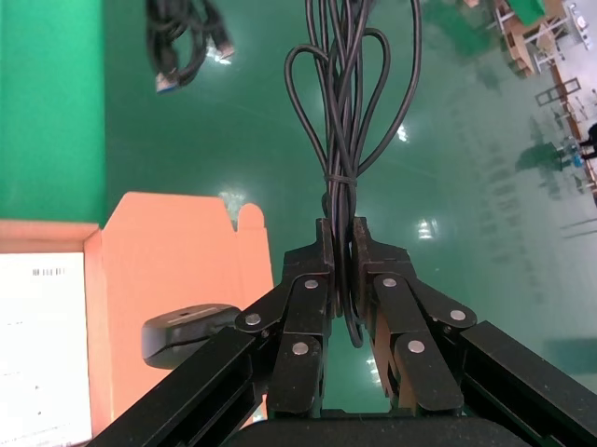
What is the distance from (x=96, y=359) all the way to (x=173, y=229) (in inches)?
6.47

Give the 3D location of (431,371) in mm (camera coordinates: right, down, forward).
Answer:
(27, 30, 80)

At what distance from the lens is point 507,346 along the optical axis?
8.7 cm

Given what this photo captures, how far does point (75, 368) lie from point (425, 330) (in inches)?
18.57

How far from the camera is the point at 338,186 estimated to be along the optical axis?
14.3cm

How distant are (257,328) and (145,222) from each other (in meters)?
0.413

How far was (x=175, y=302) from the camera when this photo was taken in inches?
18.61

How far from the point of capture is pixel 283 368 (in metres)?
0.084

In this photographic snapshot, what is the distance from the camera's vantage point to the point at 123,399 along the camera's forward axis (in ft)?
1.364

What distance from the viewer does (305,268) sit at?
12.4cm

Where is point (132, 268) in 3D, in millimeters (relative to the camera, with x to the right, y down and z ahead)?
(-181, 50, 453)

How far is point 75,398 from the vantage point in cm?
44.4

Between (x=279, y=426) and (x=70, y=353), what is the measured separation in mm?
472

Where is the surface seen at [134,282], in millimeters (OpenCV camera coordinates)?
(-178, 65, 451)

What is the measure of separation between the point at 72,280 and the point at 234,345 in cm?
45.6

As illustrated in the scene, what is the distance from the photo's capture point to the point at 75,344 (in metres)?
0.459

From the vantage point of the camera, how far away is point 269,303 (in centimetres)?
10.9

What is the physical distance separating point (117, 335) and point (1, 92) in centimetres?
31.7
